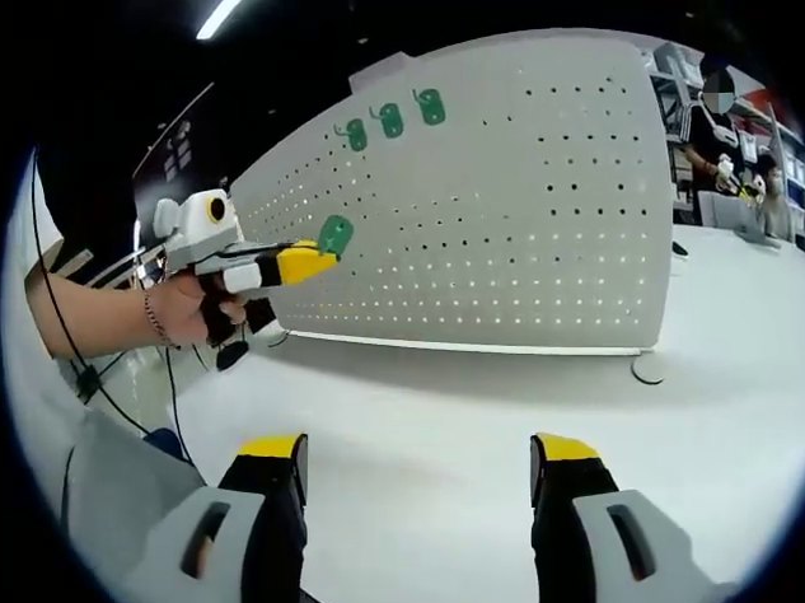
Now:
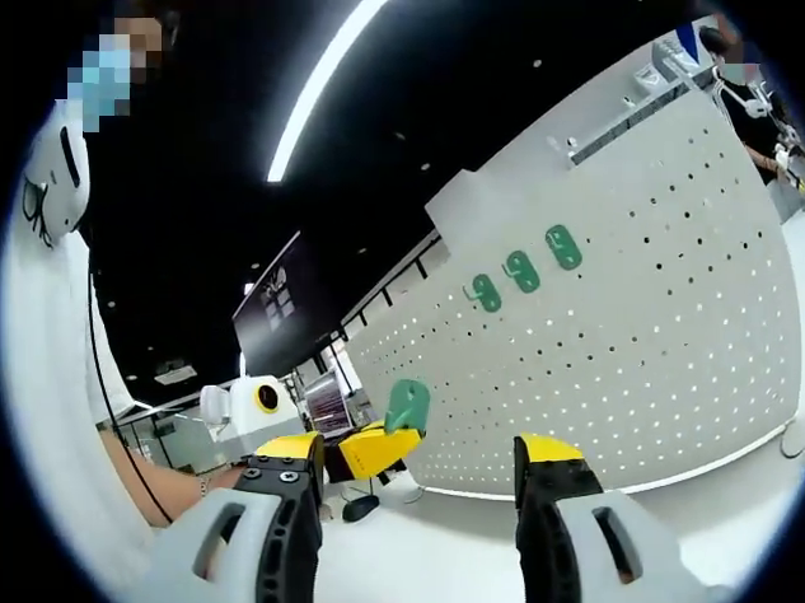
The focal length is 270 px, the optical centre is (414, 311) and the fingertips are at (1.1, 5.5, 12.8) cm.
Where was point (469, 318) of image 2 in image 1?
[338, 155]
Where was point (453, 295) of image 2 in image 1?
[328, 134]
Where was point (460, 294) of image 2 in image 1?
[333, 131]
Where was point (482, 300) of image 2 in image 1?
[351, 139]
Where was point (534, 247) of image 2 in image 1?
[406, 102]
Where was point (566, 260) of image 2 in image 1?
[431, 116]
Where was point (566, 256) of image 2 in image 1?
[431, 113]
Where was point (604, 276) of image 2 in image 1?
[474, 144]
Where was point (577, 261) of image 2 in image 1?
[441, 119]
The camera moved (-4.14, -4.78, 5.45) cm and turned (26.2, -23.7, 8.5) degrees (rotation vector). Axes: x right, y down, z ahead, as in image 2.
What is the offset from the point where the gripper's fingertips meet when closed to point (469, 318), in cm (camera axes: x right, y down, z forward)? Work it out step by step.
Match in image 1: (338, 155)
Lens distortion: too large to triangulate
Estimated depth ≈ 32.5 cm
Right of the camera ≈ 6.8 cm
Down from the camera ≈ 0.8 cm
Offset = (right, down, depth) − fingertips = (6.8, 0.8, 32.5) − (1.1, 5.5, 12.8) = (5.7, -4.7, 19.7) cm
Is that point where the fingertips would close? no
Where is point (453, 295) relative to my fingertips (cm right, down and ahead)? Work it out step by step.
Match in image 1: (328, 134)
Lens distortion: too large to triangulate
Estimated depth ≈ 33.4 cm
Right of the camera = (x − centre x) × depth / focal length = (453 − 414) × 33.4 / 270 = 4.8 cm
Down from the camera = (y − centre y) × depth / focal length = (295 − 311) × 33.4 / 270 = -2.0 cm
Offset = (right, down, depth) − fingertips = (4.8, -2.0, 33.4) − (1.1, 5.5, 12.8) = (3.7, -7.5, 20.6) cm
Is that point where the fingertips would close? no
